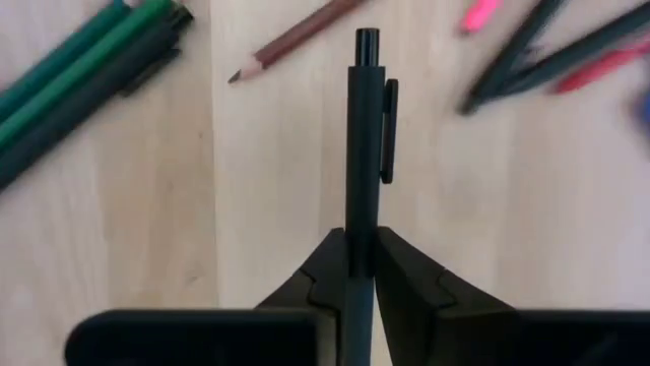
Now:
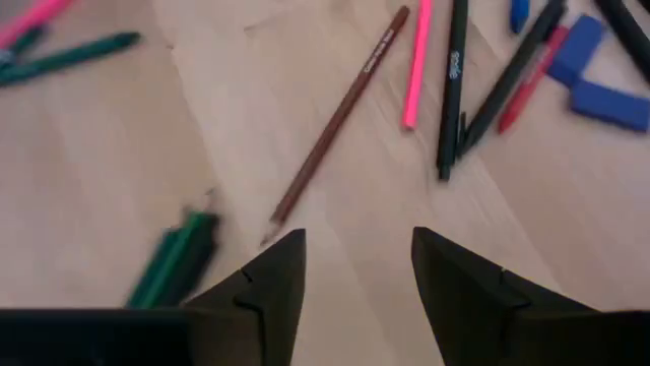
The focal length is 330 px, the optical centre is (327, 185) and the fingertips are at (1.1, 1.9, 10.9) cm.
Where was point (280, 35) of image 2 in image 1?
out of view
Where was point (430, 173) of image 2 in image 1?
[455, 100]
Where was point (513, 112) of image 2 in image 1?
[584, 77]
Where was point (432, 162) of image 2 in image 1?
[465, 90]
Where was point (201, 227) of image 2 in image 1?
[160, 17]
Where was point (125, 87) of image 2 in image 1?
out of view
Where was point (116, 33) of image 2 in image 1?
out of view
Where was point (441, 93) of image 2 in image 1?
[528, 9]
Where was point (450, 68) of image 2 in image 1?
out of view
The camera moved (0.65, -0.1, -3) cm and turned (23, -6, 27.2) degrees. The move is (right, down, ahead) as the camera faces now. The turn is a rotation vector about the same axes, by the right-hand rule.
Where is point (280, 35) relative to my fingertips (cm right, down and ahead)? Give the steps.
Match in image 1: out of view, so can't triangulate
Depth ≈ 20.9 cm
Right of the camera = (x − centre x) × depth / focal length = (280 − 327) × 20.9 / 330 = -3.0 cm
Down from the camera = (y − centre y) × depth / focal length = (35 − 185) × 20.9 / 330 = -9.5 cm
From the fingertips = (right, down, depth) − fingertips = (-3.0, -9.5, 20.9) − (1.1, 1.9, 10.9) = (-4.1, -11.4, 10.0) cm
Between the fingers? no
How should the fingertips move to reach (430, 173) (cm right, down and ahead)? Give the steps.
Match in image 1: (455, 100)
Lens distortion: small
Without the rotation = (455, 100) rotated by (-23, 6, -27.2) degrees = (465, 173)
Disparity in x = 465 − 430 = 35 px
Pixels from centre = 465 − 327 = 138 px
Depth = (focal length × move right − pixels from centre × move ahead) / disparity = (330 × 0.65 − 138 × (-3)) / 35 = (214.5 − (-414)) / 35 = 628.5 / 35 = 18.0 cm
Right of the camera = (x − centre x) × depth / focal length = (430 − 327) × 18.0 / 330 = 5.6 cm
Down from the camera = (y − centre y) × depth / focal length = (173 − 185) × 18.0 / 330 = -0.7 cm
From the fingertips = (right, down, depth) − fingertips = (5.6, -0.7, 18.0) − (1.1, 1.9, 10.9) = (4.5, -2.6, 7.1) cm
Between the fingers? no
